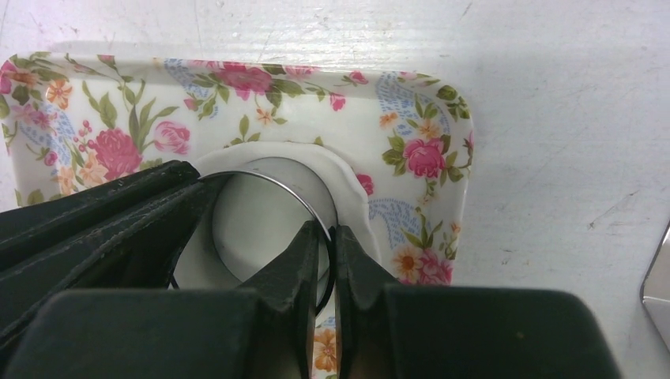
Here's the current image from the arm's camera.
Of the spot at (315, 140) and the spot at (82, 164), the one in front from the camera's view is the spot at (315, 140).
The spot at (268, 292) is at a depth of 0.075 meters.
The camera sees the spot at (103, 148) at a depth of 0.171 meters.
The distance between the lens and the spot at (127, 133) is 0.167 meters.
Along the camera's viewing axis, the spot at (503, 130) is 0.136 meters out.
The distance from the camera to the spot at (428, 49) is 0.134 meters.
